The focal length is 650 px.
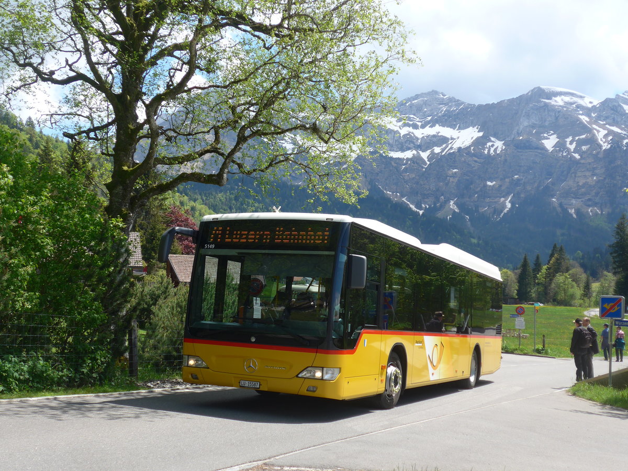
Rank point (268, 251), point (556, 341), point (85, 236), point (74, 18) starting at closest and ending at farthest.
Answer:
point (268, 251), point (85, 236), point (74, 18), point (556, 341)

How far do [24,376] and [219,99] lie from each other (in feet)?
33.2

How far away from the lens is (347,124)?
60.5 feet

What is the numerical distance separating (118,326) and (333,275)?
5364 millimetres

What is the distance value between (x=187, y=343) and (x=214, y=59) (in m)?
9.42

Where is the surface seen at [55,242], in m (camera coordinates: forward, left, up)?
(11.46, 4.59, -0.12)

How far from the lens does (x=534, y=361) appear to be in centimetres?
3275

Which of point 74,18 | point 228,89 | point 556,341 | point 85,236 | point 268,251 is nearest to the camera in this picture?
point 268,251

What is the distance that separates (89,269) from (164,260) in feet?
10.5

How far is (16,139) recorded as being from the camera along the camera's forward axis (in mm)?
11930

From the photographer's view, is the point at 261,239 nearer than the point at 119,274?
Yes

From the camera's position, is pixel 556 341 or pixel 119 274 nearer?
pixel 119 274

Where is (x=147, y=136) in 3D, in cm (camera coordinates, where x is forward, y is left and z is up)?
(1789, 462, 275)

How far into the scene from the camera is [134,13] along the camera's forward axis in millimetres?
16734

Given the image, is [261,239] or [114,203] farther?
[114,203]

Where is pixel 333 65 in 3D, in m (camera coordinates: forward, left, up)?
(17.02, -0.50, 4.49)

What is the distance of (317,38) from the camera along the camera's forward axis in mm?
16344

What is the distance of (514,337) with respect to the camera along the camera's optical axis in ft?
181

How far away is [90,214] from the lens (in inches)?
475

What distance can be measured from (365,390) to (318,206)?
7911mm

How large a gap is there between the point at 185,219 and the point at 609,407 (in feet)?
185

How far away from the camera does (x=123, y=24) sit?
1645 cm

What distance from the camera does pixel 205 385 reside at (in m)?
13.9
